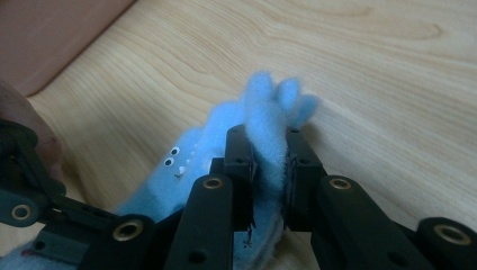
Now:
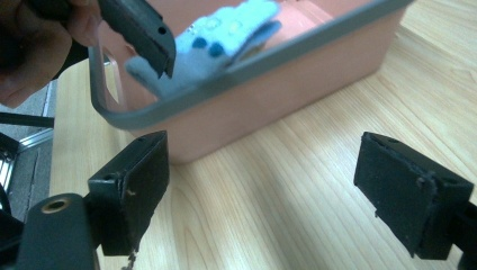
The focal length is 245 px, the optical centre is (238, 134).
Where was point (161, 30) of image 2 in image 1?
moved
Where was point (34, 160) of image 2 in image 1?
out of view
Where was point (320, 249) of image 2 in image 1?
[139, 92]
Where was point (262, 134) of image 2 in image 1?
[98, 41]
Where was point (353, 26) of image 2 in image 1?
out of view
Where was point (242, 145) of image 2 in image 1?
[83, 57]
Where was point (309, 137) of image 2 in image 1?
[133, 25]
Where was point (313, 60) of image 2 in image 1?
out of view
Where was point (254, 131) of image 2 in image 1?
[90, 41]
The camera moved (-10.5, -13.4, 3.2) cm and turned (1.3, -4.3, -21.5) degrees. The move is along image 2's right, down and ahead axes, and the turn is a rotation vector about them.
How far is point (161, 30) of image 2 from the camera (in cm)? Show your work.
Match in image 1: it moved, so can't triangulate
Depth ≈ 9.7 cm
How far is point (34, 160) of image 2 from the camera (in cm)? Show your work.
Match in image 1: out of view, so can't triangulate
Depth ≈ 117.4 cm
